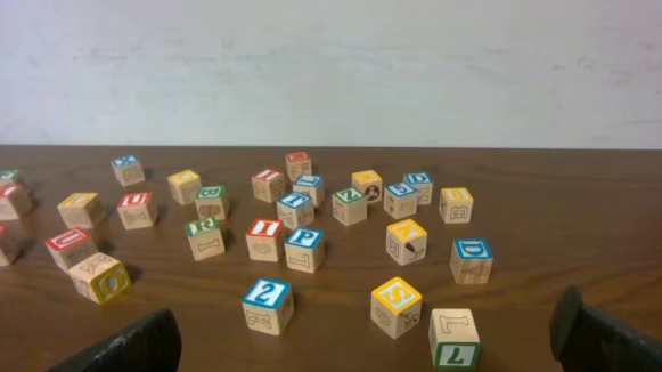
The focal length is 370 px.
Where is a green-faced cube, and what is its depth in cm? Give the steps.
Pixel: (451, 331)
Edges: (454, 309), (454, 368)
Size in the image = 368 − 309 = 59 px
Physical size ≈ 4.0 cm
Distance from the camera = focal length × physical size ÷ size in the image = 370 × 4.0 ÷ 59 = 25.1 cm
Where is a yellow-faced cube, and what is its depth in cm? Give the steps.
Pixel: (395, 302)
Edges: (376, 289), (415, 324)
Size in the image = √((415 − 376)² + (324 − 289)²) = 52 px
Physical size ≈ 4.1 cm
Distance from the camera = focal length × physical size ÷ size in the image = 370 × 4.1 ÷ 52 = 29.2 cm
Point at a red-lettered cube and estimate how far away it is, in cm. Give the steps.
Pixel: (138, 205)
Edges: (136, 193), (138, 227)
Size in the image = √((138 − 136)² + (227 − 193)²) = 34 px
Physical size ≈ 3.9 cm
Distance from the camera = focal length × physical size ÷ size in the image = 370 × 3.9 ÷ 34 = 42.4 cm
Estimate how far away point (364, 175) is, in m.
0.454
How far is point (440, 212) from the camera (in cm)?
43.4
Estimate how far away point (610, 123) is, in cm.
58.5
